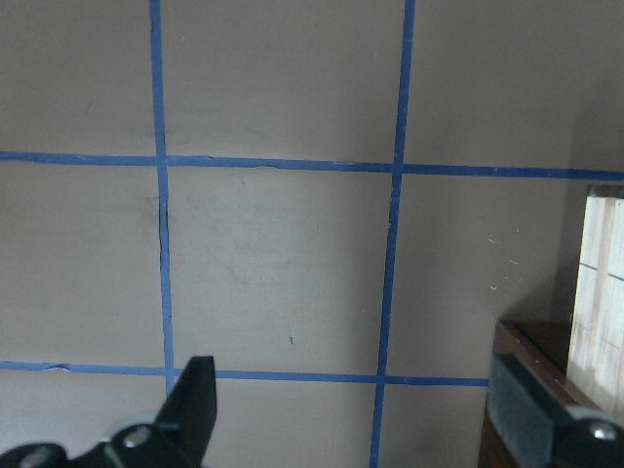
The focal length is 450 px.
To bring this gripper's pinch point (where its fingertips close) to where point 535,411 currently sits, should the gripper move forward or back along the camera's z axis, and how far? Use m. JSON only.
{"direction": "back", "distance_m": 0.045}

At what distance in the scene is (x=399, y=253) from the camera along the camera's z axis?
0.47m

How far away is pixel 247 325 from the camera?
1.596ft

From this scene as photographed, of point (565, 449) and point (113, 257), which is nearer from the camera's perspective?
point (565, 449)

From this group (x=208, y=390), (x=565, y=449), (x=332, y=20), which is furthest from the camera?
(x=332, y=20)

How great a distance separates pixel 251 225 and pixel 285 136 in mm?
97

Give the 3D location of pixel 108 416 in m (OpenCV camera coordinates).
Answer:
(-0.234, 0.207, 0.506)

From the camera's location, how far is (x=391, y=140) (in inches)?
17.68

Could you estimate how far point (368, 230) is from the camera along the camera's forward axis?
0.47m

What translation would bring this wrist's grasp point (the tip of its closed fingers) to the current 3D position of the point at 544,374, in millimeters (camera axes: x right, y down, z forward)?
(192, 69, 243)

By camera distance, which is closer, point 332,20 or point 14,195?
point 332,20

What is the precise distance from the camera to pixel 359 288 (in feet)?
1.57

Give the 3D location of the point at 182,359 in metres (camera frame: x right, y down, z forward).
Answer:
(-0.146, 0.139, 0.494)

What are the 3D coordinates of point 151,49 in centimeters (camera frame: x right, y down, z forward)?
(-15.9, -17.7, 43.5)

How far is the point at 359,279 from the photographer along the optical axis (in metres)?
0.48

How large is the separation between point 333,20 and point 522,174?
0.24 metres

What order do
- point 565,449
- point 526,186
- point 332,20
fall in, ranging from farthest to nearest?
point 526,186
point 332,20
point 565,449

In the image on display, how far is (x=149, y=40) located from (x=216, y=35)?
6.6 centimetres

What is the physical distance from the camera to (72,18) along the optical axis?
0.43m

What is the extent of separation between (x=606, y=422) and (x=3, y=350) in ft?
1.88

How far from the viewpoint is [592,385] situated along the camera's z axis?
0.36 meters

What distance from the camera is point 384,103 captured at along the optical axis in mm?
443

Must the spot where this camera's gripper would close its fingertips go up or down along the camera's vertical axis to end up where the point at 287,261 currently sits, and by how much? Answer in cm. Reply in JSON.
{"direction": "up", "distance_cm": 2.8}

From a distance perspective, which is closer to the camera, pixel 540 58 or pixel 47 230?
pixel 540 58

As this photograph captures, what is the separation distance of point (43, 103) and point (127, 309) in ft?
0.73

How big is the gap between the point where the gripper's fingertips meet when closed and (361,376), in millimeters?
354

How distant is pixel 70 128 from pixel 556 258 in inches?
20.25
